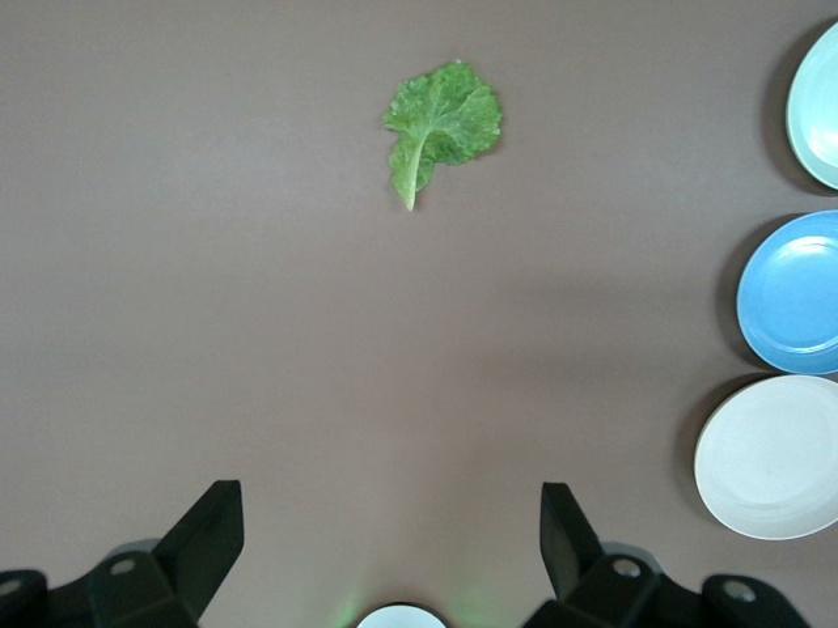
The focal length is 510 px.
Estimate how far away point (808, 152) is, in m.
0.571
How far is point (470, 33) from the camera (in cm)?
57.3
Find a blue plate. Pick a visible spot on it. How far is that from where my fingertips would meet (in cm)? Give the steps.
Where the fingertips would meet: at (391, 511), depth ≈ 16.4 cm
Blue plate: at (787, 300), depth ≈ 61.2 cm
Ahead = object depth − fingertip depth = 61.2 − 16.4 = 44.8 cm
Right of the fingertips ≈ 45.4 cm
Down from the fingertips ≈ -8.6 cm
Distance = √(ahead² + right² + down²) = √(44.8² + 45.4² + (-8.6)²) = 64.4 cm
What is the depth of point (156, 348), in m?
0.659
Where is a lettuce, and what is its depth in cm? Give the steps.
Pixel: (443, 114)
Edges: (389, 160), (485, 83)
Size in pixels = √((485 − 389)² + (160 − 83)²) = 123 px
Actual size ≈ 13.9 cm
Distance = focal length × actual size / size in pixels = 510 × 13.9 / 123 = 57.6 cm
